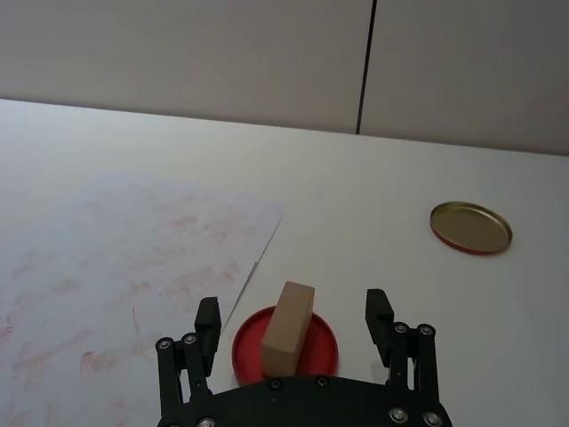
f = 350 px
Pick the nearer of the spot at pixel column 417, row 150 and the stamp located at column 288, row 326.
stamp located at column 288, row 326
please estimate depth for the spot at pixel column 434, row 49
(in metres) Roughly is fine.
0.37
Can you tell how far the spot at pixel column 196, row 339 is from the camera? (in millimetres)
148
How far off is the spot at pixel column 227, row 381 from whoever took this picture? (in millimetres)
202
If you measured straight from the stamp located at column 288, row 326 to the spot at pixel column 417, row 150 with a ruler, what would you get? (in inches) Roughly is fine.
12
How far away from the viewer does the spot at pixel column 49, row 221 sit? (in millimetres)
315
